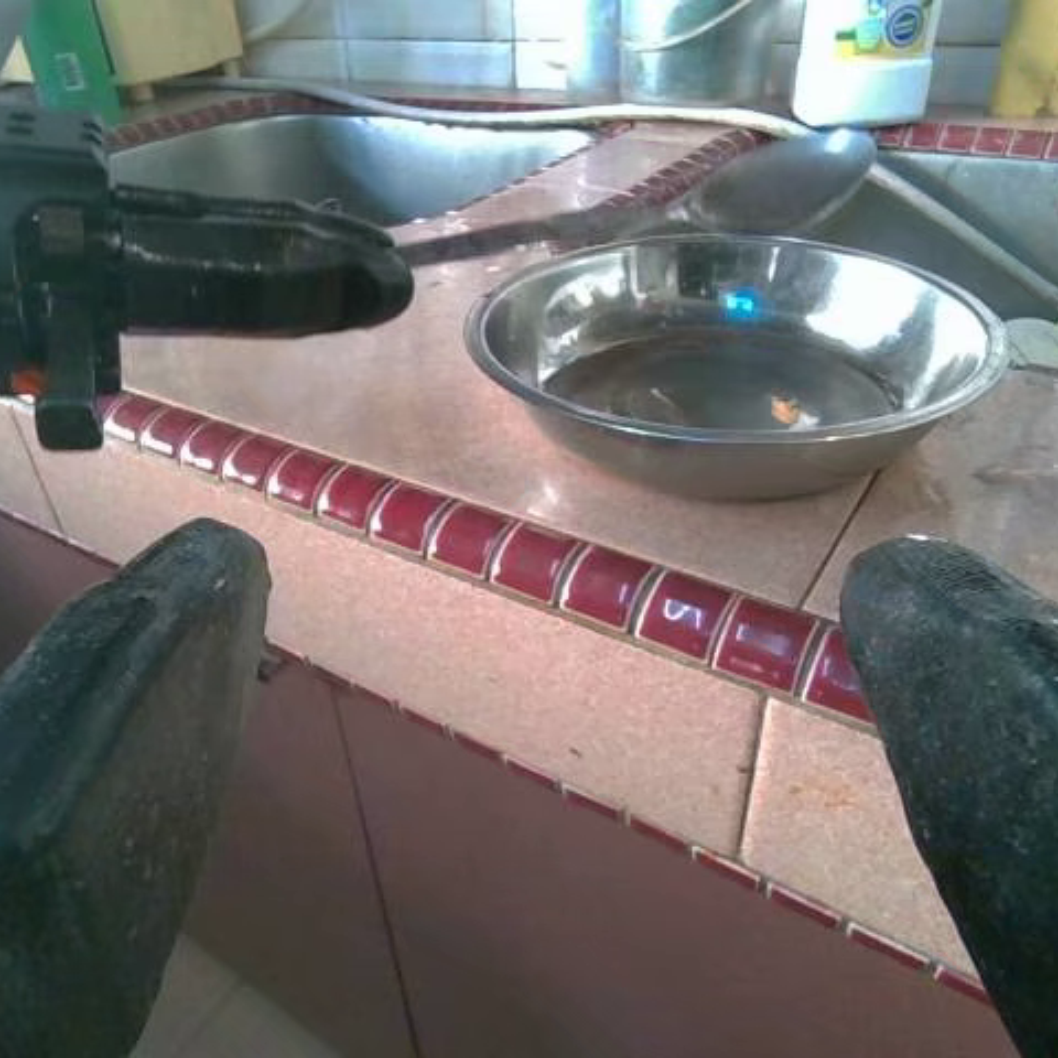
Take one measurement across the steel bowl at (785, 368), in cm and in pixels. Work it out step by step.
Real span ≈ 13.2 cm
Edges: (481, 368), (1006, 368)
Span in pixels = 1006 - 481 = 525 px
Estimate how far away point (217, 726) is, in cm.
8.1
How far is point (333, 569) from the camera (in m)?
0.259
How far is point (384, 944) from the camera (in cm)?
58.8
